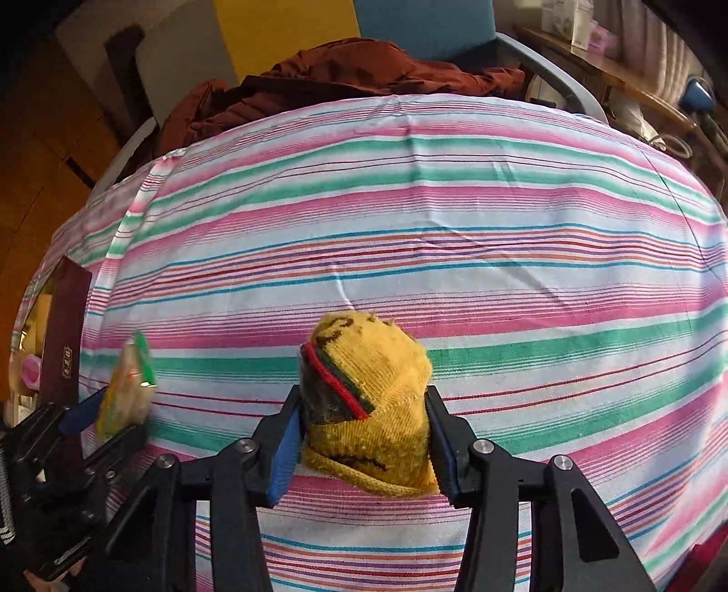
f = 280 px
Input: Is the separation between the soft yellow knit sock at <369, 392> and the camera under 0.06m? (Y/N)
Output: N.
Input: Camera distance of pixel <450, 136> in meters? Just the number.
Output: 0.199
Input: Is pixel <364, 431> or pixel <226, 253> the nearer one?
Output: pixel <364, 431>
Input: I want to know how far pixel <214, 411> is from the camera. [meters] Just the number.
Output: 0.144
